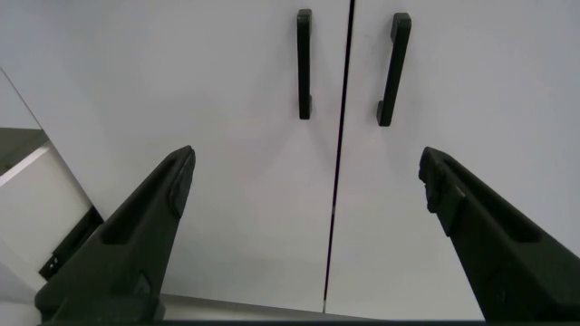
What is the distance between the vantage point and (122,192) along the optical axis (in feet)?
1.435
